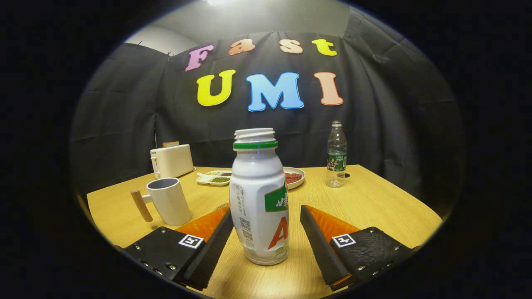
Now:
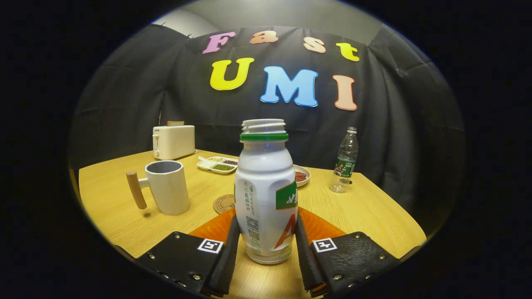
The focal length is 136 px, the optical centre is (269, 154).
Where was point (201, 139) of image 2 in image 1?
[198, 156]
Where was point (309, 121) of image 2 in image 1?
[299, 123]
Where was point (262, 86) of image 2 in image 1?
[248, 95]
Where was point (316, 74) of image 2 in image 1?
[297, 75]
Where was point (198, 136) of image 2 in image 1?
[194, 154]
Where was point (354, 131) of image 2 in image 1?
[339, 124]
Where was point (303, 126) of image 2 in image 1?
[293, 128]
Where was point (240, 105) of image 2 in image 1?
[230, 118]
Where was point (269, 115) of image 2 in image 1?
[258, 123]
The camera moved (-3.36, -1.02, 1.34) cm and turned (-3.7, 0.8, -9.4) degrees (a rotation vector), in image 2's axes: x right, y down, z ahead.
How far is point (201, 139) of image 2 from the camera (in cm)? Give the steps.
Match in image 1: (198, 156)
Lens distortion: too large to triangulate
Estimated depth ≈ 91.3 cm
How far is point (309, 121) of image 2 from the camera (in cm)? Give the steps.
Match in image 1: (299, 123)
Lens distortion: too large to triangulate
Estimated depth ≈ 75.2 cm
